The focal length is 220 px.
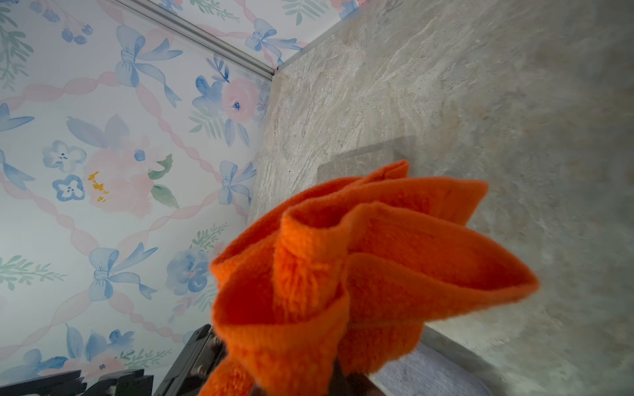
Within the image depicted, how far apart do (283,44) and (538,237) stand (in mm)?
680

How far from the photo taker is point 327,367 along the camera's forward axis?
0.069m

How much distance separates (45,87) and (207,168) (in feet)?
1.263

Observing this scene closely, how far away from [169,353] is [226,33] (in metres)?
0.946

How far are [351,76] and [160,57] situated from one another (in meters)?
0.558

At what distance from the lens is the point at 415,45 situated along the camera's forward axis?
330mm

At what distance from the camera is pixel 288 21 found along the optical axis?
21.81 inches

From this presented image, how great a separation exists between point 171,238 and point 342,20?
2.357 feet

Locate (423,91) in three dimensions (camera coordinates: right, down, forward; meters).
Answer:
(0.168, -0.140, 0.310)

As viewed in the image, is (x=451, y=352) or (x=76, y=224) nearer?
(x=451, y=352)

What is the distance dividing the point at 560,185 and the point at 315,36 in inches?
22.82

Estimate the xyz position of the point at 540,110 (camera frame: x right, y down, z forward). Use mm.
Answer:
(227, -78, 211)

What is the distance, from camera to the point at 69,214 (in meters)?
0.551

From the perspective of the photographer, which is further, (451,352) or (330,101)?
(330,101)

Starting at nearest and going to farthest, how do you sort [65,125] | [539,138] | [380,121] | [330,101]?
[539,138]
[380,121]
[330,101]
[65,125]

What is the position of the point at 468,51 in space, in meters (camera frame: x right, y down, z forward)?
(0.202, -0.167, 0.270)

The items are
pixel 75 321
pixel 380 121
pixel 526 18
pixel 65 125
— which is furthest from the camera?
pixel 75 321

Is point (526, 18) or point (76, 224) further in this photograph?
point (76, 224)

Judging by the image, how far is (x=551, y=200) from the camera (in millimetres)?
198

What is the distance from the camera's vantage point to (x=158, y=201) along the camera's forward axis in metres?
0.656

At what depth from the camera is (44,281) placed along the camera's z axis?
0.542 metres

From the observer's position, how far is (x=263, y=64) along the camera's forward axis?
2.506 ft

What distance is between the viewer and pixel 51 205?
0.530 meters
